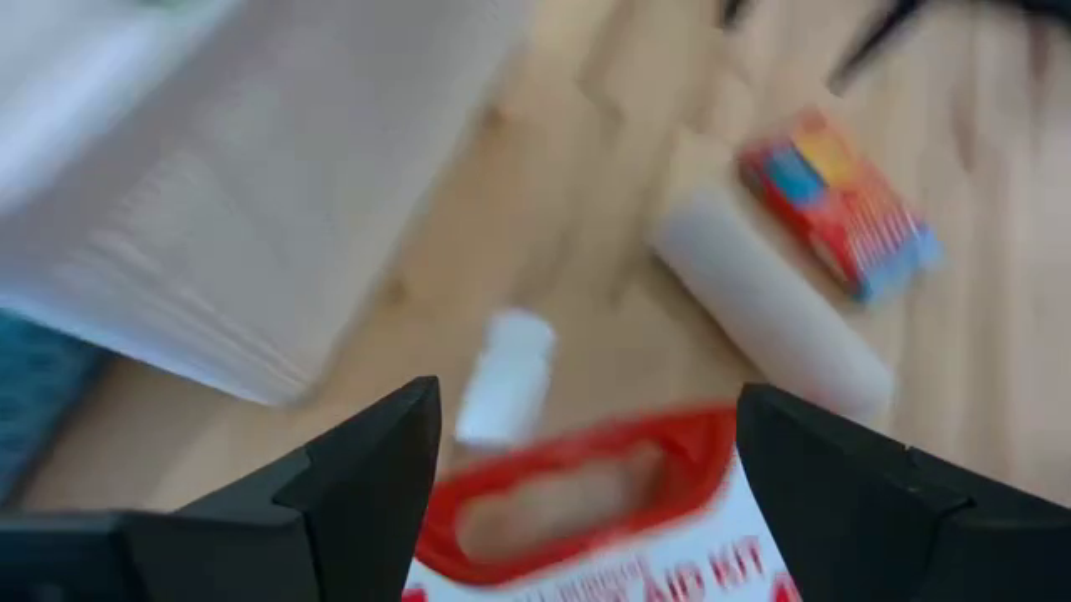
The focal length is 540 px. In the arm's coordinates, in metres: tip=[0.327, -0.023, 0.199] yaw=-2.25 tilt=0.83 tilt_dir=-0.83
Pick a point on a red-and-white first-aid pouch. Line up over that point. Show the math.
Red-and-white first-aid pouch: pixel (690, 550)
Where the gripper would land: (499, 514)
Offset right in the image ≈ 0.076 m
Offset up in the image ≈ -0.021 m
Image right, in the arm's axes = (cos(yaw), sin(yaw)) = (cos(-2.25), sin(-2.25)) = (-0.628, -0.778)
Image up, in the arm's axes = (-sin(yaw), cos(yaw)) = (0.778, -0.628)
Move = offset right × image right + offset up × image up = 0.076 × (-0.628, -0.778) + (-0.021) × (0.778, -0.628) = (-0.064, -0.046) m
Target = tip + move = (0.327, -0.023) + (-0.064, -0.046) = (0.263, -0.069) m
Length of the move = √((-0.064)² + (-0.046)²) = 0.079 m
Lined up before moving (within 0.02 m)? 0.079 ≥ 0.02, so no
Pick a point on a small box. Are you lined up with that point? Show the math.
Small box: pixel (824, 189)
Where the gripper would land: (499, 514)
Offset right in the image ≈ 0.208 m
Offset up in the image ≈ 0.203 m
Image right, in the arm's axes = (cos(yaw), sin(yaw)) = (cos(-2.25), sin(-2.25)) = (-0.628, -0.778)
Image up, in the arm's axes = (-sin(yaw), cos(yaw)) = (0.778, -0.628)
Move = offset right × image right + offset up × image up = 0.208 × (-0.628, -0.778) + 0.203 × (0.778, -0.628) = (0.027, -0.289) m
Target = tip + move = (0.327, -0.023) + (0.027, -0.289) = (0.354, -0.312) m
Length of the move = √(0.027² + (-0.289)²) = 0.290 m
Lined up (within 0.02 m)? 0.290 ≥ 0.02, so no
